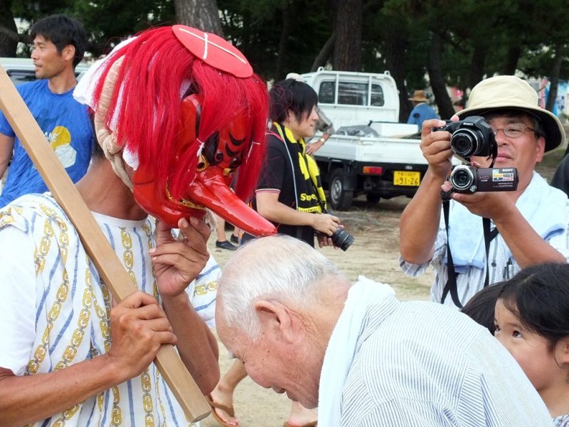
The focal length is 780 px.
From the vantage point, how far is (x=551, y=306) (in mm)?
2371

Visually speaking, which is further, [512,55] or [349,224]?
[512,55]

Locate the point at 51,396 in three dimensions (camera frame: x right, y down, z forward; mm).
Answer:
(-482, 378, 1609)

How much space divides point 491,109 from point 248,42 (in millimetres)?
20801

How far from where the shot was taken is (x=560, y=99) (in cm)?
5578

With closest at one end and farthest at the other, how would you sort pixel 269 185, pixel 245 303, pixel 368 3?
pixel 245 303 → pixel 269 185 → pixel 368 3

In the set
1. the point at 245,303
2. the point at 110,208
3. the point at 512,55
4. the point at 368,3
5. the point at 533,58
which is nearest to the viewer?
the point at 245,303

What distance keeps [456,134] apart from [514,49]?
2106cm

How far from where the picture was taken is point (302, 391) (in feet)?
5.05

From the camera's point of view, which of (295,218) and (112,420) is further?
(295,218)

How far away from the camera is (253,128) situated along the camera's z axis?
181 centimetres

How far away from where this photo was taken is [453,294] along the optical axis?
2883 mm

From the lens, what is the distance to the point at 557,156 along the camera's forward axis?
2409cm

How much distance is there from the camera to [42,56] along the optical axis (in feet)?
15.1

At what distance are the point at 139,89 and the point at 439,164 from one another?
1.26m

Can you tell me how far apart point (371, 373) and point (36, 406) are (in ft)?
2.42

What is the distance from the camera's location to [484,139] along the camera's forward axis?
2.47m

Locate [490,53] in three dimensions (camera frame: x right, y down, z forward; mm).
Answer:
(6805, -5277, 25703)

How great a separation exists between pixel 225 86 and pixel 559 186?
9.58 ft

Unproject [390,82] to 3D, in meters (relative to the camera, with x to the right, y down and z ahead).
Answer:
(1.93, -2.40, 14.23)

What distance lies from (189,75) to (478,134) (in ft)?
3.65

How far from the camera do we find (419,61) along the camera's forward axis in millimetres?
30281

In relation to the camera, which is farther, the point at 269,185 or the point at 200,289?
the point at 269,185
